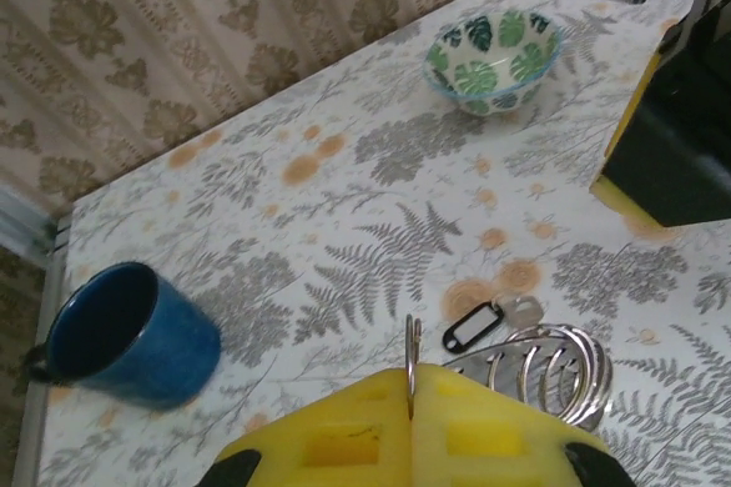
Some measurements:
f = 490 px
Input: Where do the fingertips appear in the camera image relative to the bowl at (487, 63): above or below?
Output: below
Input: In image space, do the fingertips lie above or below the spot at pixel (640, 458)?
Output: above
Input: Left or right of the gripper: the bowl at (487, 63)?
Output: right
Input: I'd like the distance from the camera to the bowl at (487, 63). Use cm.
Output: 48.5 cm
